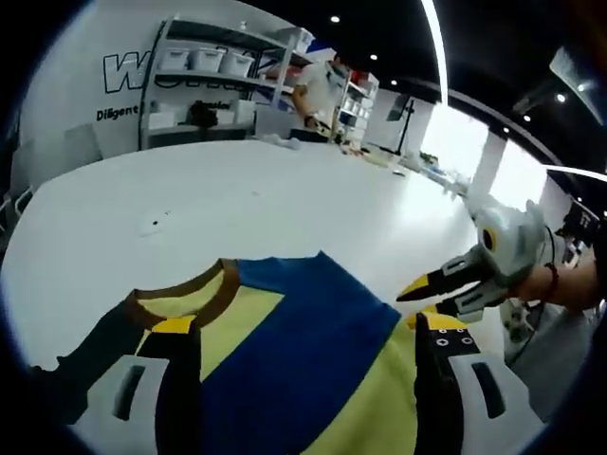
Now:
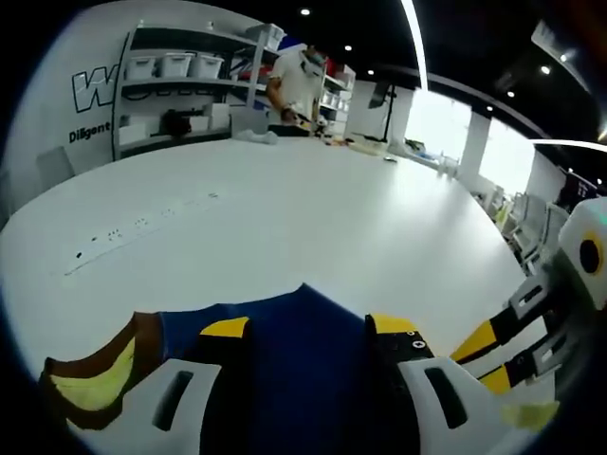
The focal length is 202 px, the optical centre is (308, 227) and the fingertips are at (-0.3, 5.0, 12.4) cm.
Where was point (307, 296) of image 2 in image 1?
[326, 264]
